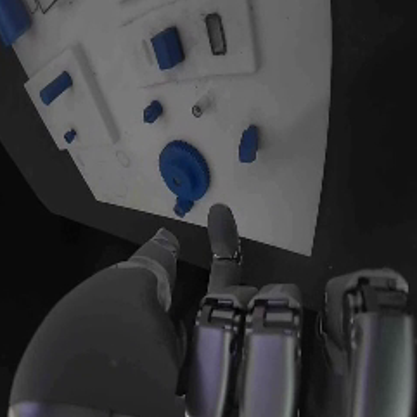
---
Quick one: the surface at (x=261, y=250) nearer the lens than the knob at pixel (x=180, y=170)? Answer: no
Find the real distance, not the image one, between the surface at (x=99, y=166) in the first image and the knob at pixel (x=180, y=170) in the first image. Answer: approximately 19 cm
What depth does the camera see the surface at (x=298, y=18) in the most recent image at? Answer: approximately 13 cm
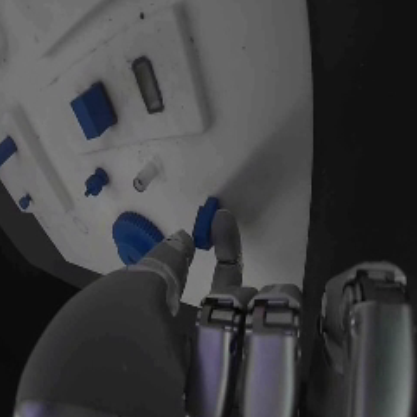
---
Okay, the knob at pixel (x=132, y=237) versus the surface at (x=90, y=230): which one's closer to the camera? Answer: the knob at pixel (x=132, y=237)
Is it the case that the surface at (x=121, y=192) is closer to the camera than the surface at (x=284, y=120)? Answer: no
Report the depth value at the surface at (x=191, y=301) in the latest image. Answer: approximately 25 cm
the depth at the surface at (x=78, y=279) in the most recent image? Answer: approximately 44 cm
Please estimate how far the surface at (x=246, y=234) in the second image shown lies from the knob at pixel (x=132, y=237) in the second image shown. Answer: approximately 10 cm
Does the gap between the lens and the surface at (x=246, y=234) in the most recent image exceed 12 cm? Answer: yes
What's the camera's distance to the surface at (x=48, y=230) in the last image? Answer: approximately 33 cm
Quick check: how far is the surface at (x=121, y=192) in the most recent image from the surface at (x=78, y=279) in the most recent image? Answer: approximately 34 cm
